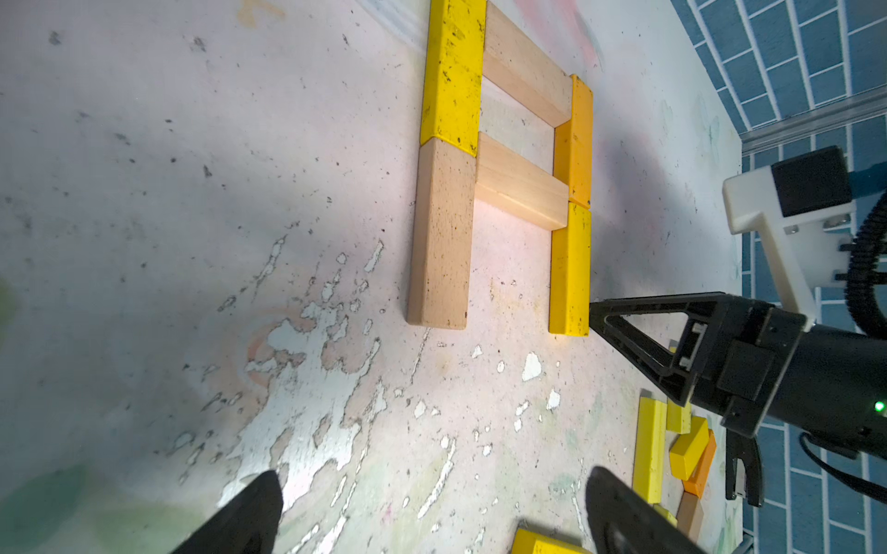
(1) Looking at this photo, what's the depth of the tan plank @ (515, 185)? Use a full sentence.
Solution: The tan plank @ (515, 185) has a depth from the camera of 19.0 cm.
(2) What's the z-distance of the yellow block @ (454, 62) from the camera? Use a full sentence.
Solution: The yellow block @ (454, 62) appears at a camera distance of 16.5 cm.
(3) Find how much the tan plank @ (515, 185) is above or below the end effector axis, per the wrist camera. Use a full sentence.
Solution: In the wrist camera image, the vertical offset of the tan plank @ (515, 185) from the gripper's pointing line is 5.9 cm up.
(4) How far in the gripper's pointing direction does the yellow plank @ (574, 133) lie beyond the fingertips? Use a full sentence.
Solution: In the gripper's forward direction, the gap from the tips to the yellow plank @ (574, 133) measures 19.4 cm.
